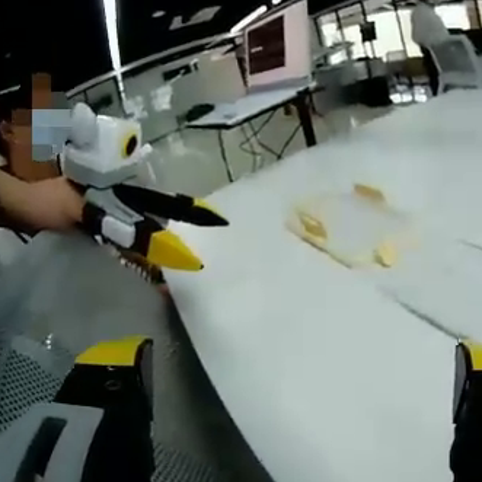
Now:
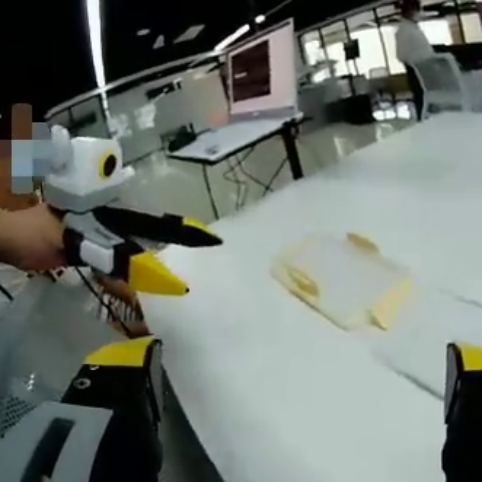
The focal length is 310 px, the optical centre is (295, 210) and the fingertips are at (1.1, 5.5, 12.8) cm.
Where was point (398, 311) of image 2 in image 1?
[402, 251]
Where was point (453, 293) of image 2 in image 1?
[458, 238]
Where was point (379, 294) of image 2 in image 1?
[385, 237]
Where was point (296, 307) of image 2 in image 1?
[305, 251]
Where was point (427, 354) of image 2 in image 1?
[429, 289]
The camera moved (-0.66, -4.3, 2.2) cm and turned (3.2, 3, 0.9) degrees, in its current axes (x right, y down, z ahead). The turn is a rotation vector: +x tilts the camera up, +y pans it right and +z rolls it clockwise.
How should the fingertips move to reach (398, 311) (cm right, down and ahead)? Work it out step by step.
Same point in image 1: (402, 251)
Lens distortion: too large to triangulate
Depth ≈ 29.5 cm
Right of the camera ≈ 10.6 cm
Down from the camera ≈ 10.4 cm
Offset = (right, down, depth) − fingertips = (10.6, 10.4, 29.5) − (1.1, 5.5, 12.8) = (9.5, 4.9, 16.7) cm
Between the fingers? no
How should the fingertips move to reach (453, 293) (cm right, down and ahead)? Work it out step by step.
Same point in image 1: (458, 238)
Lens distortion: too large to triangulate
Depth ≈ 29.0 cm
Right of the camera ≈ 16.8 cm
Down from the camera ≈ 8.8 cm
Offset = (right, down, depth) − fingertips = (16.8, 8.8, 29.0) − (1.1, 5.5, 12.8) = (15.7, 3.3, 16.2) cm
Between the fingers? no
